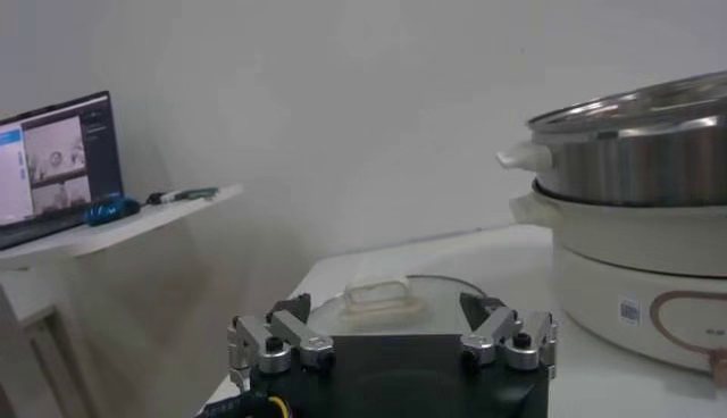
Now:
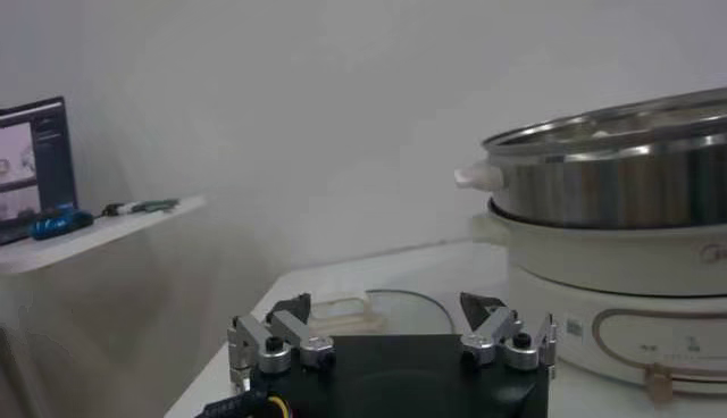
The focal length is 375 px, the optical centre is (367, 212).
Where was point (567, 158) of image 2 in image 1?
[621, 133]
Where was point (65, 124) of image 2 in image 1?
[111, 117]
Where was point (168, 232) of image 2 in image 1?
[207, 220]
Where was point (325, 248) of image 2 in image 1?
[359, 234]
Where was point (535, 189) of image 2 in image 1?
[587, 166]
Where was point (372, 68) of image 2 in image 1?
[405, 52]
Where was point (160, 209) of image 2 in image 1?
[202, 196]
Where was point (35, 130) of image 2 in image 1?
[84, 123]
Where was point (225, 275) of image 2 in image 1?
[262, 261]
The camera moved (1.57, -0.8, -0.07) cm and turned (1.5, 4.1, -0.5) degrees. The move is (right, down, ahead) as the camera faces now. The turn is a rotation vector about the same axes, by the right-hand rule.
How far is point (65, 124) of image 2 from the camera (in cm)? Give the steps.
In image 1: (111, 117)
Lens distortion: small
With the camera's turn undone = (111, 117) rotated by (-1.5, -4.1, 0.5) degrees = (72, 120)
Parallax in x = 72 - 65 = 7 px, too small to triangulate
Depth by eye ≈ 72.3 cm
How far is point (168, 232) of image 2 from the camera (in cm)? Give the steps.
In image 1: (207, 220)
Lens distortion: small
With the camera's turn undone = (207, 220) rotated by (-1.5, -4.1, 0.5) degrees = (174, 229)
Parallax in x = 174 - 168 = 6 px, too small to triangulate
Depth by eye ≈ 85.1 cm
